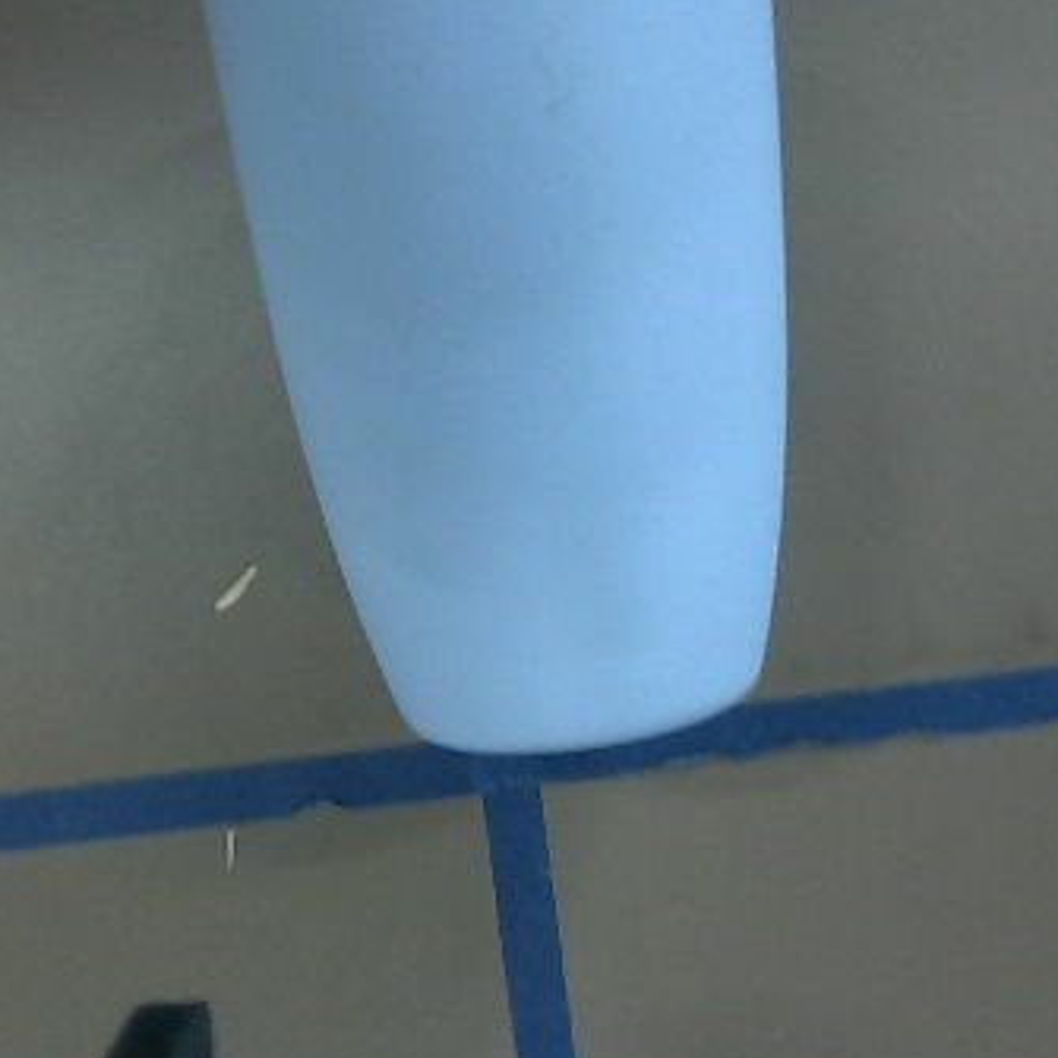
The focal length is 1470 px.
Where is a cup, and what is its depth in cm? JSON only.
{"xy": [497, 93], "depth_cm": 17.0}
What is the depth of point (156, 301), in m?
0.244
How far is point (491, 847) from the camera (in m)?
0.246
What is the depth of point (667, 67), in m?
0.176
